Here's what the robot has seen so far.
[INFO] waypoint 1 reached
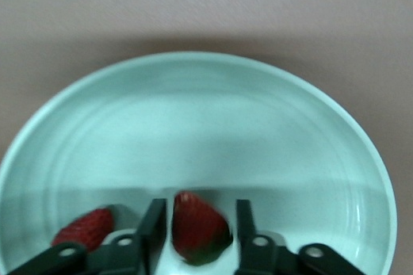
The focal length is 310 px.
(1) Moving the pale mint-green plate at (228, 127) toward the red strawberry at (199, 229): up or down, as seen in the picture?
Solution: down
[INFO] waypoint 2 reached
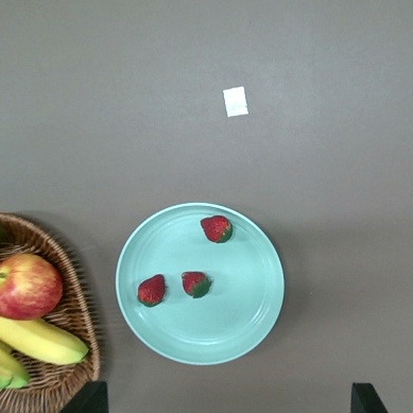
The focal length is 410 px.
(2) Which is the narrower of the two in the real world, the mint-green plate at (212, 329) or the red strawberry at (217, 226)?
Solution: the red strawberry
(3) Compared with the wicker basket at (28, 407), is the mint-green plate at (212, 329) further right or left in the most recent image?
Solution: right
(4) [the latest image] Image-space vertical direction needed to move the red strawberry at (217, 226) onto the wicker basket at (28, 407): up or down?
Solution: down
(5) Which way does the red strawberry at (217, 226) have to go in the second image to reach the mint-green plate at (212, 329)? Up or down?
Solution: down
